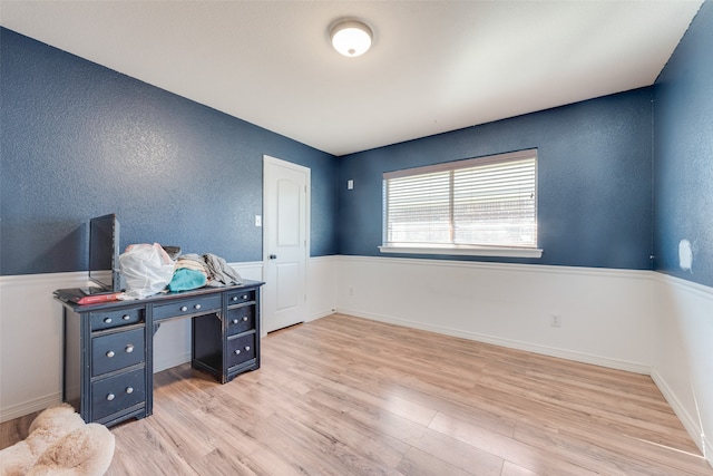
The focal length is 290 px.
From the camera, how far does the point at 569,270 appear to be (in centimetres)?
276

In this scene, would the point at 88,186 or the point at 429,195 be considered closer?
the point at 88,186

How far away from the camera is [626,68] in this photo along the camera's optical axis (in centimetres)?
218

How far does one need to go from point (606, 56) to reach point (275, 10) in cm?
226

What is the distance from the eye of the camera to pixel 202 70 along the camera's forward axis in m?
2.25

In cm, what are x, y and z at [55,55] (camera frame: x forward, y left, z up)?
(200, 208, 126)

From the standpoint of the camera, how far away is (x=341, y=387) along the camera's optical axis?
2.24 meters

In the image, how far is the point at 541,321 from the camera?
2891 millimetres

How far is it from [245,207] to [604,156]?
3.55m

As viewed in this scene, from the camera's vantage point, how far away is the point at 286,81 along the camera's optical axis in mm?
2398

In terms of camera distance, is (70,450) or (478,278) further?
(478,278)

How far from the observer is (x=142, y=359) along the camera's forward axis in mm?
1894

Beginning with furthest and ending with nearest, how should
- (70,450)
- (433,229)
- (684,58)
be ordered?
(433,229) > (684,58) > (70,450)

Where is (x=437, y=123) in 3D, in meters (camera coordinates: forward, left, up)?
(3.24, -0.91, 1.29)

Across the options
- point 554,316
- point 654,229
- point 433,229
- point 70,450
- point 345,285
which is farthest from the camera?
point 345,285

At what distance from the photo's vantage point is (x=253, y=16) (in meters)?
1.70

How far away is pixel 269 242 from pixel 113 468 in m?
2.31

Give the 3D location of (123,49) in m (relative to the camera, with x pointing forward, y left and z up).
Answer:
(2.01, 1.62, 1.31)

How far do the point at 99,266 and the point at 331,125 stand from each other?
247cm

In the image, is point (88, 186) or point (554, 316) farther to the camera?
point (554, 316)

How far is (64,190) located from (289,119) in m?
1.98

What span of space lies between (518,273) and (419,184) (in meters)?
1.57

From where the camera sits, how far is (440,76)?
2.30 m
